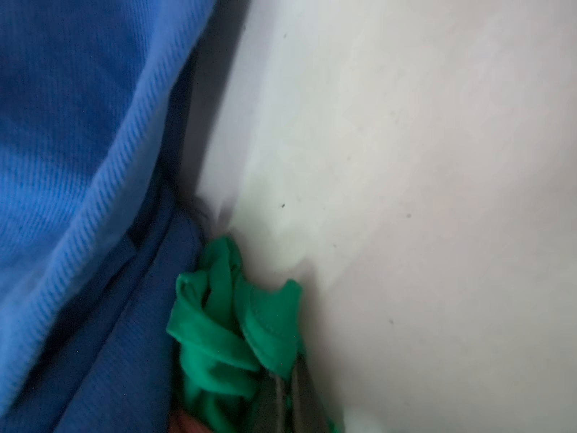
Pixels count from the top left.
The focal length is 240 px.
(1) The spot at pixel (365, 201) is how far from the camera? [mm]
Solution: 77 millimeters
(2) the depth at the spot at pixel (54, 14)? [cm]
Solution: 8.3 centimeters
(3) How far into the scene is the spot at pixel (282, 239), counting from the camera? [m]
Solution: 0.108 meters
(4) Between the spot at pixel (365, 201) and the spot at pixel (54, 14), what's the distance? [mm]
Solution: 117 millimeters
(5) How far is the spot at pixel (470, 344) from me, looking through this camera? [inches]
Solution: 2.3 inches
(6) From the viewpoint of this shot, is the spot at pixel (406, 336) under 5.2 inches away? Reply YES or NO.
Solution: YES
